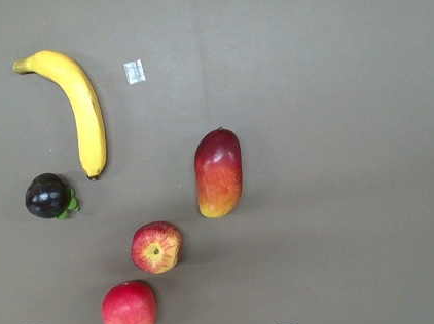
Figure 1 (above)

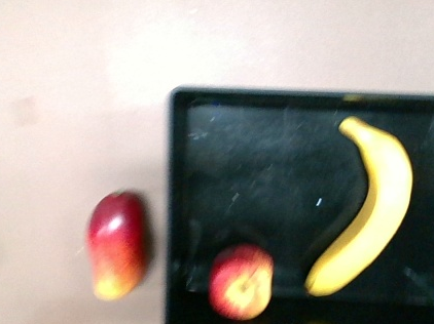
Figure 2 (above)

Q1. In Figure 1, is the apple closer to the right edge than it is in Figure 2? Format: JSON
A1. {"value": "no"}

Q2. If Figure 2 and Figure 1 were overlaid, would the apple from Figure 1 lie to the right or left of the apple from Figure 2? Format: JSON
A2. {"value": "left"}

